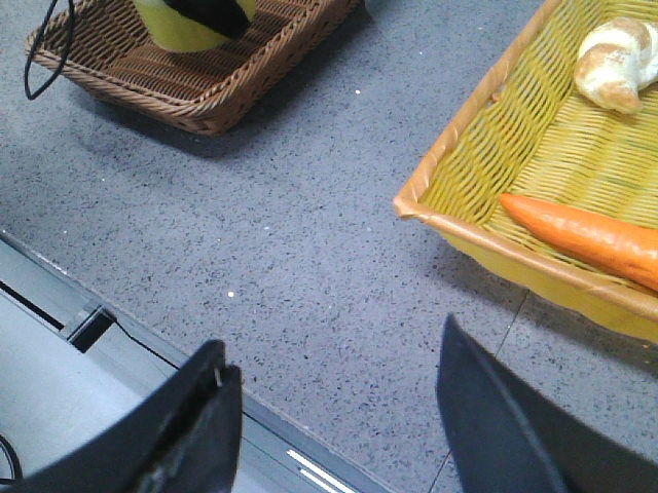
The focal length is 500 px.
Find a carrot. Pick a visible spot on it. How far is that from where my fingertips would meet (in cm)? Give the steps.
Where the fingertips would meet: pixel (338, 373), depth ≈ 11.7 cm
Carrot: pixel (618, 247), depth ≈ 29.9 cm
Ahead = object depth - fingertip depth = 29.9 - 11.7 = 18.2 cm
Right of the fingertips ≈ 16.8 cm
Down from the fingertips ≈ -2.5 cm
Straight-line distance = √(ahead² + right² + down²) = √(18.2² + 16.8² + (-2.5)²) = 24.9 cm
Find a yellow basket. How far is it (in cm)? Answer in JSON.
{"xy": [526, 136], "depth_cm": 39.7}
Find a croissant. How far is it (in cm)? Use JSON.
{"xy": [618, 53], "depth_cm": 39.6}
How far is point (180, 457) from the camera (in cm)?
7.9
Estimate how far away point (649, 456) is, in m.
0.271
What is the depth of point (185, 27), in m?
0.476
